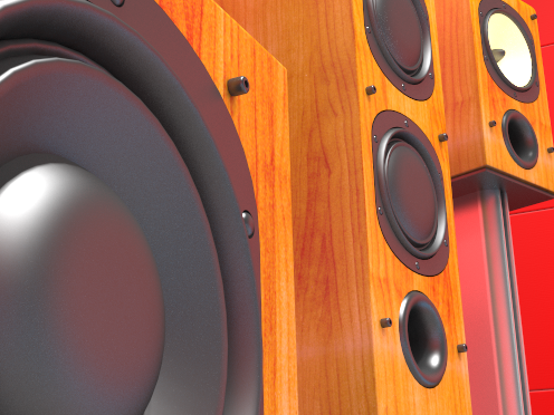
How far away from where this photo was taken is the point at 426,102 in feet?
3.85

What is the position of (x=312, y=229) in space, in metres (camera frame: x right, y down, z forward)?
(0.04, 0.02, 1.03)

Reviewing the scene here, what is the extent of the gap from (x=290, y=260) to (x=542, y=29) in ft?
8.65

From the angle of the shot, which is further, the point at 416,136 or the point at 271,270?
the point at 416,136

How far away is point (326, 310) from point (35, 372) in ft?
2.20

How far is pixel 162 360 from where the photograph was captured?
44cm

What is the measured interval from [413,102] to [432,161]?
0.07 meters

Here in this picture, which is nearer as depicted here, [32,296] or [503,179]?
[32,296]

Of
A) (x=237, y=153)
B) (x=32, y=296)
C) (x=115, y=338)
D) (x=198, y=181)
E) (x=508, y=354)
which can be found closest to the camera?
(x=32, y=296)

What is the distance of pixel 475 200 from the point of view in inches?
63.7

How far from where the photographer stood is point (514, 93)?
1.64 metres

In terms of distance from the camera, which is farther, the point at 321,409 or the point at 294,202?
the point at 294,202

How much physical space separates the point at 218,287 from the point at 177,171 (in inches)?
2.3

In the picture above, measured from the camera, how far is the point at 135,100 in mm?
418

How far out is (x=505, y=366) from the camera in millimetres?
1520

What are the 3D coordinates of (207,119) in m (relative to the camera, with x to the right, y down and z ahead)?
(-0.03, -0.04, 0.48)

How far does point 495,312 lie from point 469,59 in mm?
400

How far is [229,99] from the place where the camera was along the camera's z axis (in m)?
0.51

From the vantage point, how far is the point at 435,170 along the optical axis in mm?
1142

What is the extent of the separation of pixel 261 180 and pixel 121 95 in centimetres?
14

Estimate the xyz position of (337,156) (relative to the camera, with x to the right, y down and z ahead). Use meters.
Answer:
(0.06, -0.05, 1.03)

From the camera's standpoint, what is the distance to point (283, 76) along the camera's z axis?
58cm

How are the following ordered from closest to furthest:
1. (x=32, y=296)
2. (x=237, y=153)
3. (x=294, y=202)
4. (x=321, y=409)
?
(x=32, y=296), (x=237, y=153), (x=321, y=409), (x=294, y=202)
